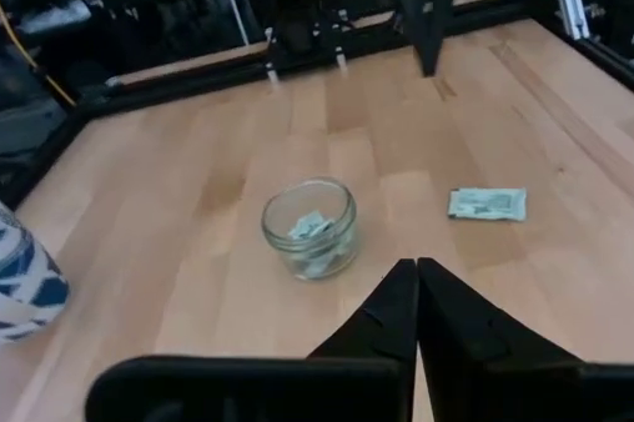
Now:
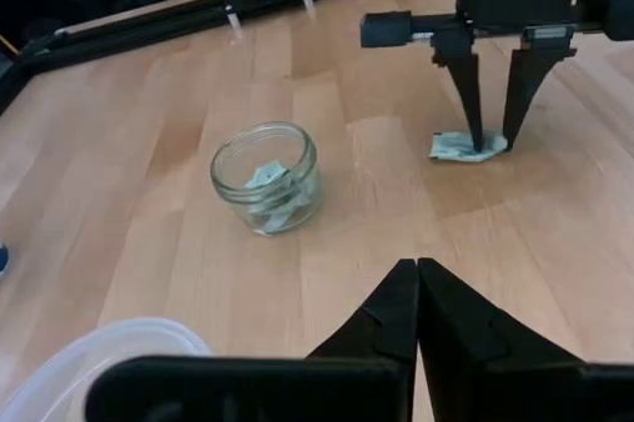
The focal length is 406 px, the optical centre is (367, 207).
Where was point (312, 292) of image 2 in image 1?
hidden
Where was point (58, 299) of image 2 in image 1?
[115, 332]
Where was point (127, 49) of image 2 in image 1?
[174, 99]
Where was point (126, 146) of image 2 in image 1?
[175, 191]
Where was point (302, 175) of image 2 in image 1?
[344, 228]
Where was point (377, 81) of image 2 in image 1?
[406, 139]
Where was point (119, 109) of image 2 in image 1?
[167, 155]
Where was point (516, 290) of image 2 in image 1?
hidden
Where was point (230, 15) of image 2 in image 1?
[269, 72]
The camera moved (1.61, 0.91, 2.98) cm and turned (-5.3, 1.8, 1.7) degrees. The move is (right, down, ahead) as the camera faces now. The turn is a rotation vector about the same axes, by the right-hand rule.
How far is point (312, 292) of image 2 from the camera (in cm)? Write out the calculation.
Same point in image 1: hidden, so can't triangulate
Estimated depth: about 25.0 cm
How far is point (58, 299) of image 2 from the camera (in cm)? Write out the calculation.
Same point in image 1: (115, 332)
Lens distortion: small
With the camera's turn undone = (115, 332) rotated by (5.3, -1.8, -1.7) degrees = (107, 301)
Shift in x = 107 - 58 = 49 px
Pixels from centre = 107 - 367 = -260 px
Depth = (focal length * move right - pixels from centre * move ahead) / shift = (406 * 1.61 - (-260) * 2.98) / 49 = (653.66 - (-774.8)) / 49 = 1428.46 / 49 = 29.2 cm
